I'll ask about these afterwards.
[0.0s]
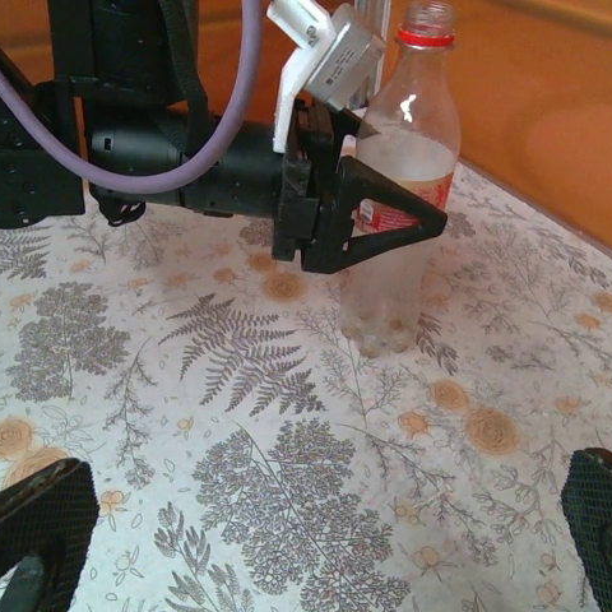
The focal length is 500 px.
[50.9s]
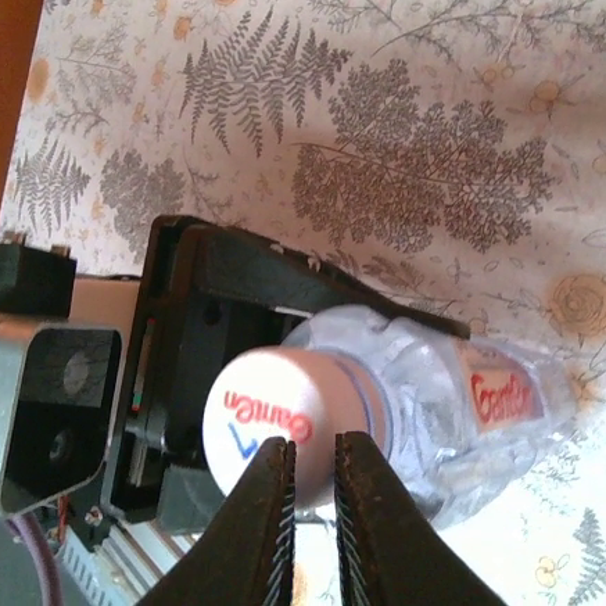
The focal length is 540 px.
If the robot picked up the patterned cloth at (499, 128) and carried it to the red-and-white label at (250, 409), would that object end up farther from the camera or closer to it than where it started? Closer.
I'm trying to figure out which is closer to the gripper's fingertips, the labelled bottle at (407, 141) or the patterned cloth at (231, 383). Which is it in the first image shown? The labelled bottle.
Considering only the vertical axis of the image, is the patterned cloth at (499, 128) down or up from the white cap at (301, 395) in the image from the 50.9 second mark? Up.
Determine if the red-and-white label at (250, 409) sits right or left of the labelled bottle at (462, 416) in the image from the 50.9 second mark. Left.
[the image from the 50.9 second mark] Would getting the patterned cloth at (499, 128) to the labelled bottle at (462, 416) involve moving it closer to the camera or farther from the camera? Closer.
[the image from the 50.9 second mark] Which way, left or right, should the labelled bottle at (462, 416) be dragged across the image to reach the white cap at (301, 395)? Left.
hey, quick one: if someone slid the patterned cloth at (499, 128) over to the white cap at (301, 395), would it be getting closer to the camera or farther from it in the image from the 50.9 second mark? Closer.
